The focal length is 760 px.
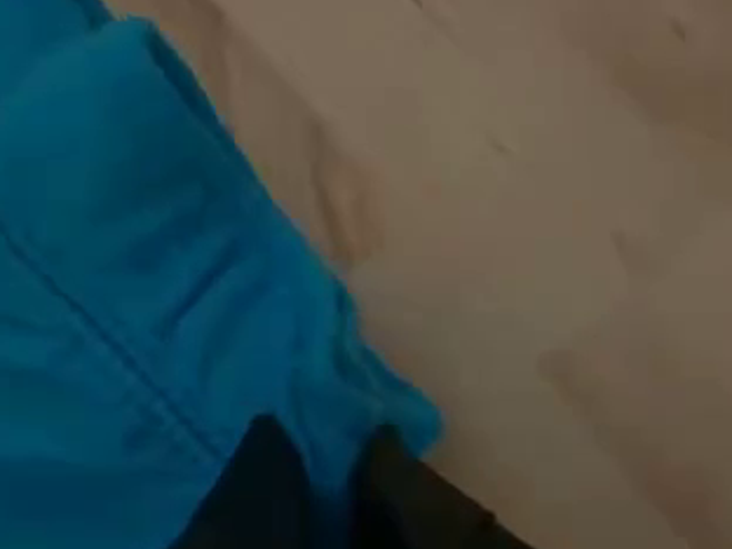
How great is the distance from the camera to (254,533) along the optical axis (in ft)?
0.225

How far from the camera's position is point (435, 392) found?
137 millimetres

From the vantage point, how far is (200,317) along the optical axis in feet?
0.421

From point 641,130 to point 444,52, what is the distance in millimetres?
39

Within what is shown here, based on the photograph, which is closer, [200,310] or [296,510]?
[296,510]

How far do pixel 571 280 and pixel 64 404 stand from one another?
9.3 centimetres

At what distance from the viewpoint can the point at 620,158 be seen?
0.479 ft

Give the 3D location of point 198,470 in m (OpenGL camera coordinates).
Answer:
(-0.029, -0.033, -0.125)

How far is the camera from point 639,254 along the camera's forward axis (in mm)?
142

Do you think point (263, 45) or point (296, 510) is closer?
point (296, 510)

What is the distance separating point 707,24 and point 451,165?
0.054 meters

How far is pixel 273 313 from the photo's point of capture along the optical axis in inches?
5.07

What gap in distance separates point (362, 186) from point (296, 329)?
3.3cm

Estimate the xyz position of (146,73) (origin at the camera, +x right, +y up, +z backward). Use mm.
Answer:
(-39, 35, -132)

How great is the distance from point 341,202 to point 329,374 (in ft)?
0.124

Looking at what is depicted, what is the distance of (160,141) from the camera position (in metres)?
0.132

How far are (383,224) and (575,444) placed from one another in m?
0.052

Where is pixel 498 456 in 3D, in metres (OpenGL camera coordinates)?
(0.023, -0.032, -0.135)

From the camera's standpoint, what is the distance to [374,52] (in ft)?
0.495

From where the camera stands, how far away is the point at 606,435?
0.136 m
